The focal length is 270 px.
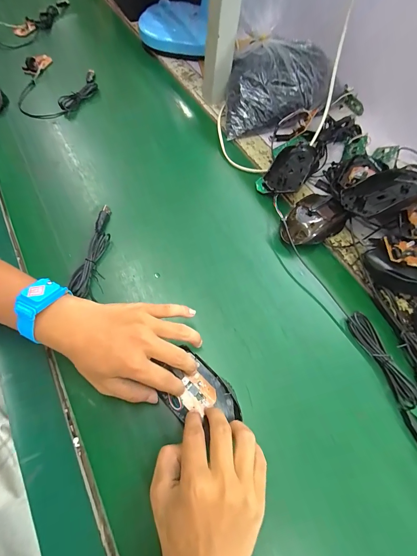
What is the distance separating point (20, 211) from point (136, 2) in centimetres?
71.6

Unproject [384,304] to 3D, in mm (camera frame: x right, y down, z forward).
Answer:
(235, 35, 378)

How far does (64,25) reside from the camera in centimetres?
66.9

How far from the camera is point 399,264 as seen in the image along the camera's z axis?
35.5 centimetres

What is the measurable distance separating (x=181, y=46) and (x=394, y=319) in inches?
27.11

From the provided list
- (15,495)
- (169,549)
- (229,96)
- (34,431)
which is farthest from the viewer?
(229,96)

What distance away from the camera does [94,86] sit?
1.688 ft

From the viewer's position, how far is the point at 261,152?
0.485 meters

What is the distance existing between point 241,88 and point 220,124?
6.6 cm

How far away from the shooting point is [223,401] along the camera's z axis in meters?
0.312

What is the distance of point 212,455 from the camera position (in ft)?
0.765

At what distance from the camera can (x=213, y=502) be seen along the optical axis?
0.684 feet

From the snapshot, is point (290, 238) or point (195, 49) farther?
point (195, 49)

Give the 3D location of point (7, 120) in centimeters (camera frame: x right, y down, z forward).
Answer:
(-38.2, -29.9, 46.8)

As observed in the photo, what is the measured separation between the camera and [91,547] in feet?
0.883

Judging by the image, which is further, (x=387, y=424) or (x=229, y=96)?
(x=229, y=96)

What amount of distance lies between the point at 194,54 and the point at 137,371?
68.8 cm

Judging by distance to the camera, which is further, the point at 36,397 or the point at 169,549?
the point at 36,397

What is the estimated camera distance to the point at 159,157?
59.2 cm

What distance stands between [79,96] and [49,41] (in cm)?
25.0

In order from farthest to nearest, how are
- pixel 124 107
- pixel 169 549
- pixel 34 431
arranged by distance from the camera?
pixel 124 107 → pixel 34 431 → pixel 169 549

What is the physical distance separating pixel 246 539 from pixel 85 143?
0.645 m

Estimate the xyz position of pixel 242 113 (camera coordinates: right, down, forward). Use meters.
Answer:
(0.060, -0.302, 0.476)
